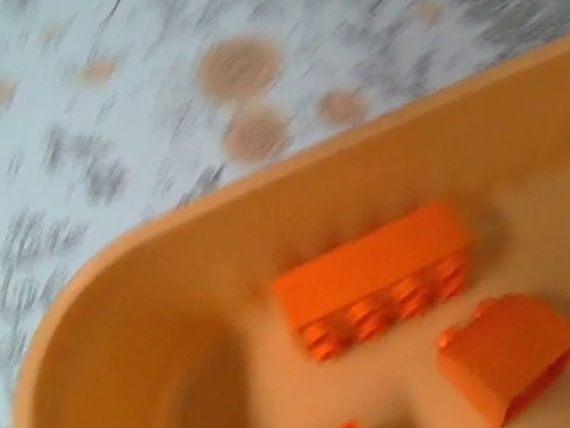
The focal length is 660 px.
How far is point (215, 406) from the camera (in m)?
0.223
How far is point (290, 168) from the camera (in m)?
0.191
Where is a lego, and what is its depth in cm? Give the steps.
Pixel: (511, 349)
Edge pixels: (462, 391), (550, 310)
Span in pixels = √((550 − 462)² + (391 − 310)²) = 120 px
Actual span ≈ 3.8 cm
Depth = focal length × actual span ÷ span in pixels = 660 × 3.8 ÷ 120 = 20.9 cm
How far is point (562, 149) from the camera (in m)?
0.244
